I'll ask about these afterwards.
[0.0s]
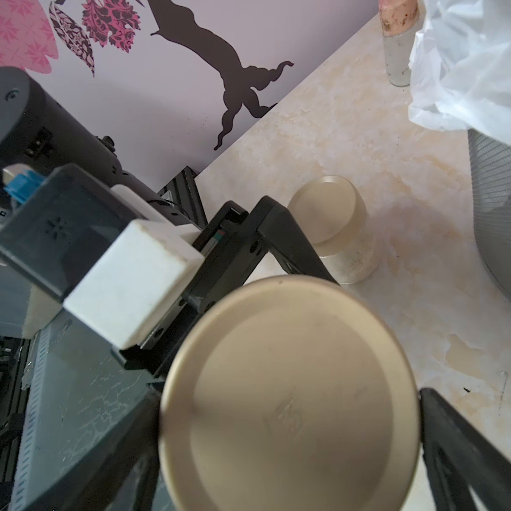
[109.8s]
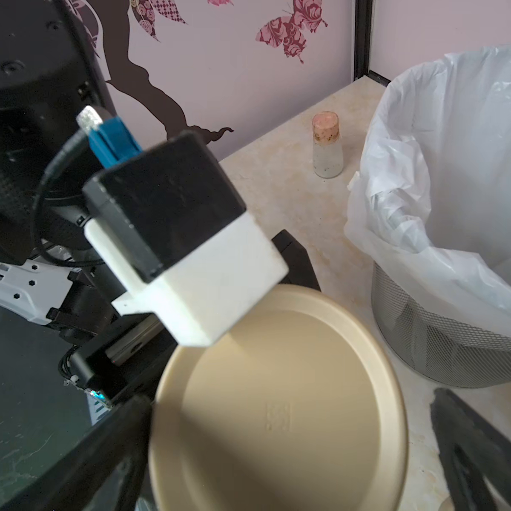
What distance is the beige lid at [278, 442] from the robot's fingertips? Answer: 10 mm.
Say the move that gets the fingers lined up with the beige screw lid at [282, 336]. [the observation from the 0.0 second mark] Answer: 4 mm left, 22 mm up.
